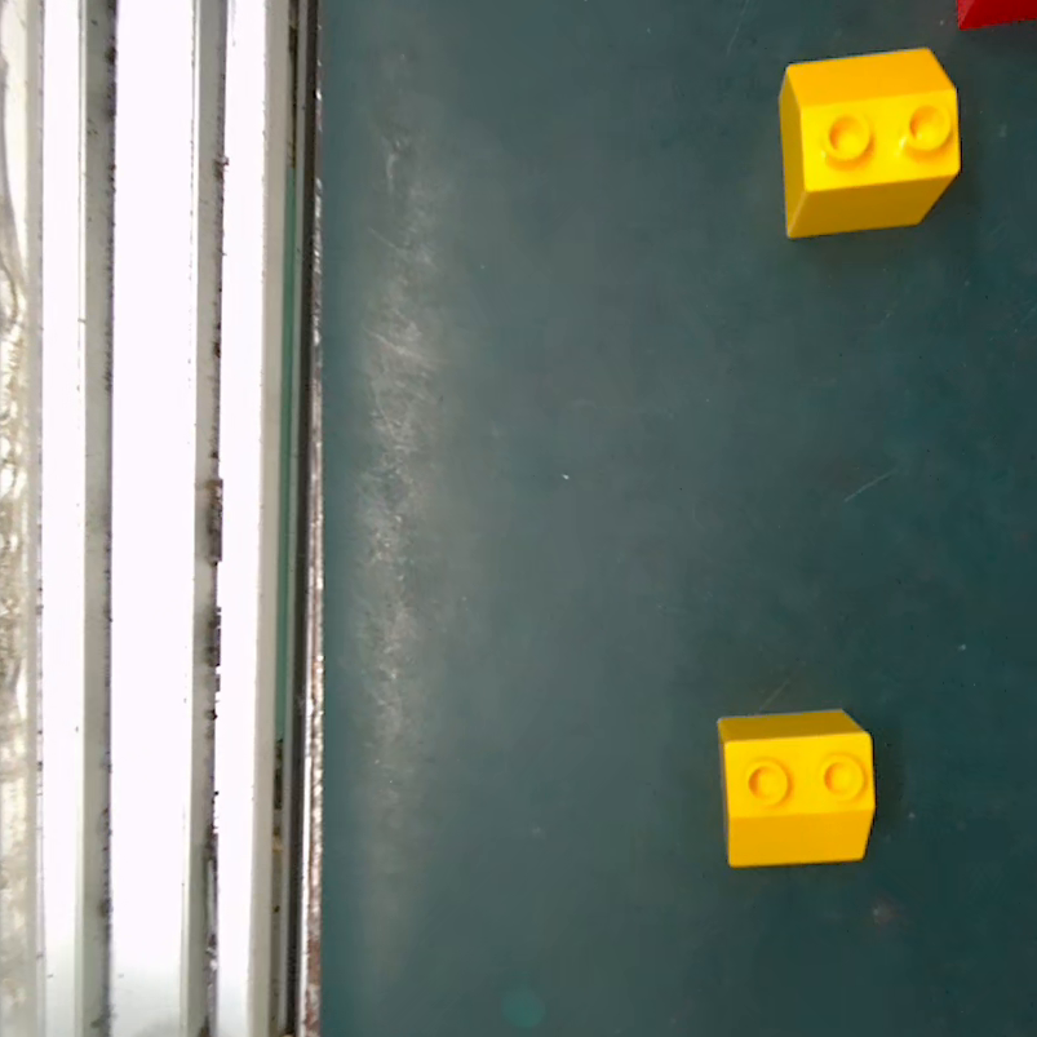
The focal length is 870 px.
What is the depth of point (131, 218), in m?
0.222
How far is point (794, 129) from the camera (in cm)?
19.3
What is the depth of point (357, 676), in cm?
22.5
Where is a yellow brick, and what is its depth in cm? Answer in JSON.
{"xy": [798, 761], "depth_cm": 19.3}
